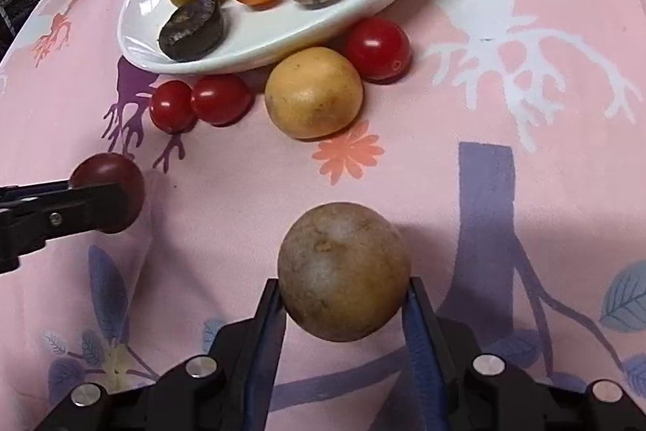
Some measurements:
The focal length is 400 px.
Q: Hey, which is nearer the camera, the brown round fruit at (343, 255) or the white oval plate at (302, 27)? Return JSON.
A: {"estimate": "brown round fruit"}
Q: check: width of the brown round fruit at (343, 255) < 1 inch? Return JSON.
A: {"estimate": false}
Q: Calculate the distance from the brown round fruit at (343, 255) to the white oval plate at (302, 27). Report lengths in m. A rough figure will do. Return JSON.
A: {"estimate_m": 0.11}
